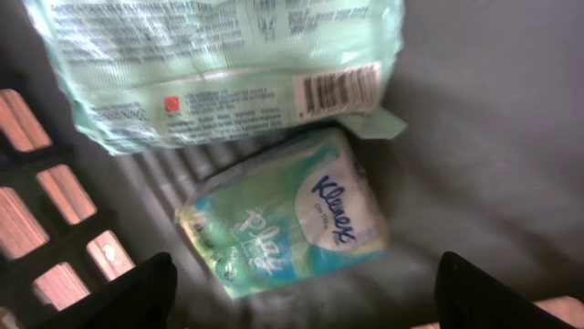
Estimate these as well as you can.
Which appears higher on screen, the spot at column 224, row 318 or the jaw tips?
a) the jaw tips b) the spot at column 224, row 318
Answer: a) the jaw tips
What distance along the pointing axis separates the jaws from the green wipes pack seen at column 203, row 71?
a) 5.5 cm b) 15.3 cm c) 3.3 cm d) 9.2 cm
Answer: c) 3.3 cm
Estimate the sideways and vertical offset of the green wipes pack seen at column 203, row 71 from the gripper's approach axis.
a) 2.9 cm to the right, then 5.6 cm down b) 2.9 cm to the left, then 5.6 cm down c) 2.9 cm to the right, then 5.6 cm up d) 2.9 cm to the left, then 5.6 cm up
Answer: d) 2.9 cm to the left, then 5.6 cm up
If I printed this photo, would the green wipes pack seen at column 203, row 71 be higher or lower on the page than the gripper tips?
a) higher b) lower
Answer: a) higher
